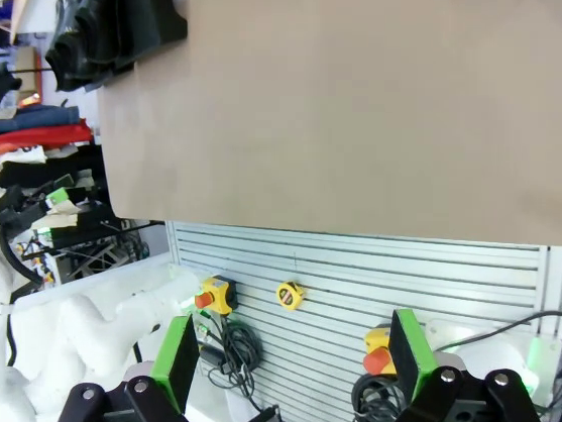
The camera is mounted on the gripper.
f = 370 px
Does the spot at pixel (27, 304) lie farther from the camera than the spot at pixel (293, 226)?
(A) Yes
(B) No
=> (A)
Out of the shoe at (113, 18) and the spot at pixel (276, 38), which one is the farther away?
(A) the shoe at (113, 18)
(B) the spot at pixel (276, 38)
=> (A)
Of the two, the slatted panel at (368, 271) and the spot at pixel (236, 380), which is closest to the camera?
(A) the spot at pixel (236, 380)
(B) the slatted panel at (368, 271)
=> (B)
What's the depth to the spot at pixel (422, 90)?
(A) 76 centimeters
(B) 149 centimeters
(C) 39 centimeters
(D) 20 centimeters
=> (C)
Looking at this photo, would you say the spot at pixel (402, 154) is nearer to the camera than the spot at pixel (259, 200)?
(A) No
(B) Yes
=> (B)
